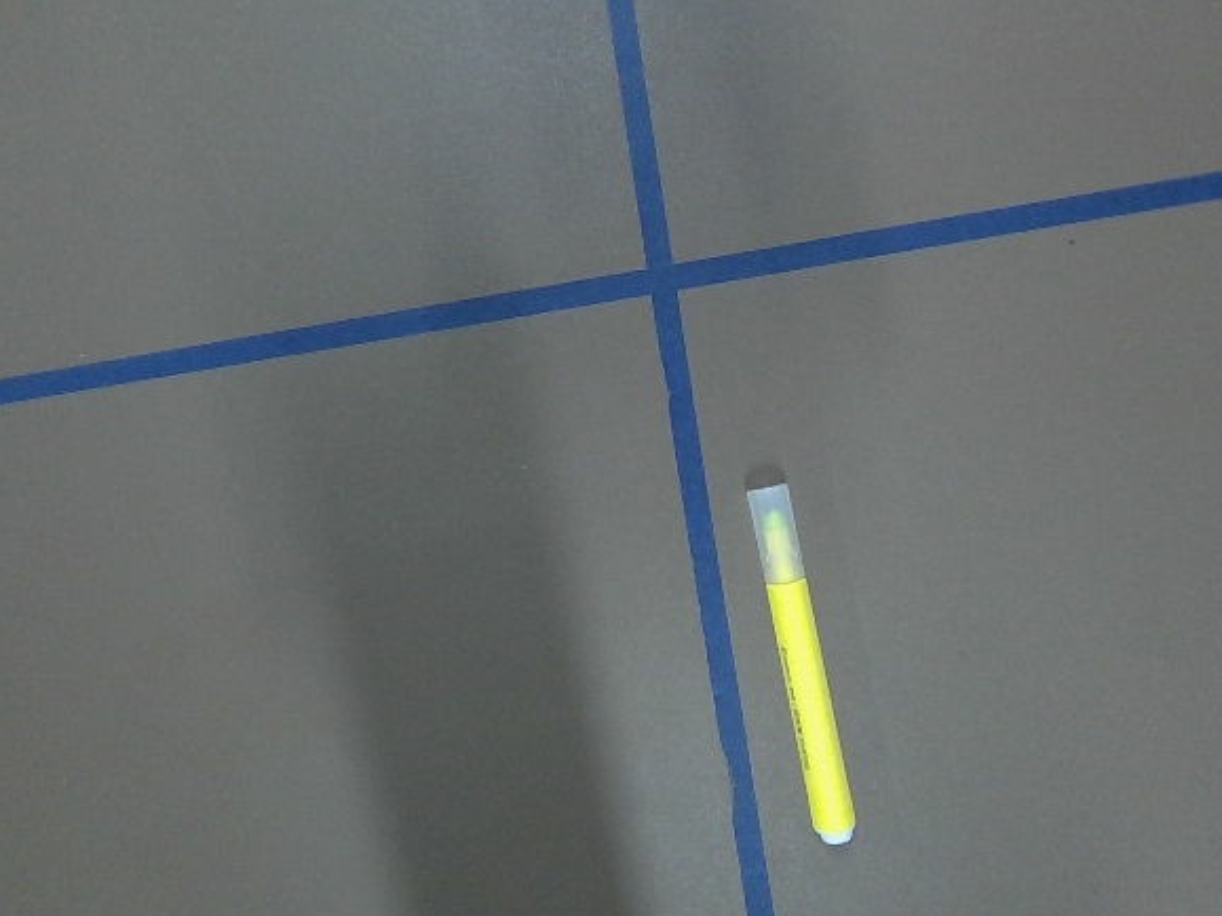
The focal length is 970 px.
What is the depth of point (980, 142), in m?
0.365
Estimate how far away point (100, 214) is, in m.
0.384
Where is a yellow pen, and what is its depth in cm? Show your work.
Pixel: (771, 505)
Opposite edges: (767, 488), (838, 842)
Size in pixels = √((838 − 767)² + (842 − 488)²) = 361 px
Real size ≈ 13.3 cm
Distance = focal length × real size / size in pixels = 970 × 13.3 / 361 = 35.7 cm
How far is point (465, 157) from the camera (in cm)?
37.6
